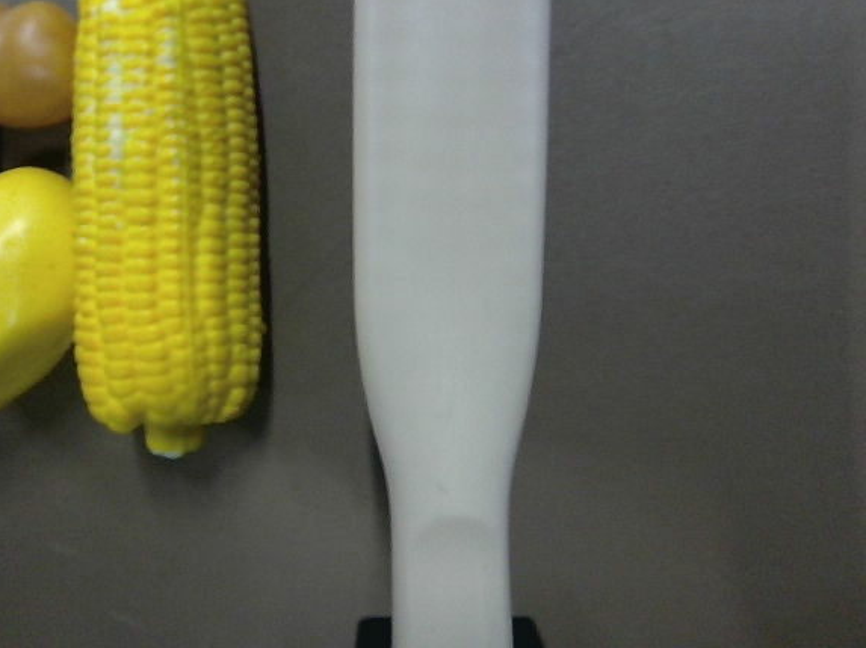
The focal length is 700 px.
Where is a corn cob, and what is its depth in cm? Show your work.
Location: (168, 327)
Edges: (75, 190), (257, 188)
Size in the image = sqrt((257 - 75)^2 + (190 - 188)^2) = 182 px
Actual size ≈ 4.8 cm
Depth = focal length * actual size / size in the image = 700 * 4.8 / 182 = 18.5 cm
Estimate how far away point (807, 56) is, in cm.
18.0
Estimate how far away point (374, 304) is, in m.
0.115
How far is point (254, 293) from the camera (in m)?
0.201
